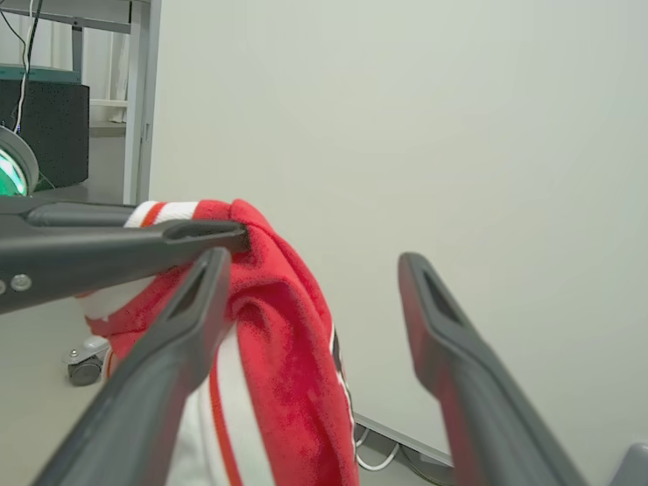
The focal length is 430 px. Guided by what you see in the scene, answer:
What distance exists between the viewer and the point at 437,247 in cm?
66.7

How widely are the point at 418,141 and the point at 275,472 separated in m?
0.589

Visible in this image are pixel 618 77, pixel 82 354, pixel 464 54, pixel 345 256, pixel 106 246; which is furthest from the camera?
pixel 82 354

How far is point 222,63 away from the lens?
2.442 ft

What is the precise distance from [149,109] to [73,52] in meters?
1.642

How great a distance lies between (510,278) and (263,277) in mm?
596

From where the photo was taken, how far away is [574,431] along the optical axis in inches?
25.56

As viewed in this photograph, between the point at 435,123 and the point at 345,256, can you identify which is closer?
the point at 435,123

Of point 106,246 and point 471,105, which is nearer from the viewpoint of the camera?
point 106,246

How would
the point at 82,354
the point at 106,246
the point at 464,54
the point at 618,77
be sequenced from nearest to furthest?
1. the point at 106,246
2. the point at 618,77
3. the point at 464,54
4. the point at 82,354

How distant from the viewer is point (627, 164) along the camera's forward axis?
542 mm

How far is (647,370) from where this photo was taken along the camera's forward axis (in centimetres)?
58.8

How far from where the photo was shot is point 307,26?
66.9 cm

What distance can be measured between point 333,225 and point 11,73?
1.520 m

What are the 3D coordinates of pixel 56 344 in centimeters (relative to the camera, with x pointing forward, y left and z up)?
(94.8, 60.5, -23.0)

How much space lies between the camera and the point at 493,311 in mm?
657

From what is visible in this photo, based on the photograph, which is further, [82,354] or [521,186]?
[82,354]

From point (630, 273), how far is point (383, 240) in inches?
13.46

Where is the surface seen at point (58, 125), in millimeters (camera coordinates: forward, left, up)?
(1883, 1195, 527)

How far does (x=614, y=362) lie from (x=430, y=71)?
1.608 ft

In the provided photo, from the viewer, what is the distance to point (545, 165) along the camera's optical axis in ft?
1.904

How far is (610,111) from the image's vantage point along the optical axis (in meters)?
0.535

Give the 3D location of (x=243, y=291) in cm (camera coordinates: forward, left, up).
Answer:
(11.7, 2.2, -1.3)
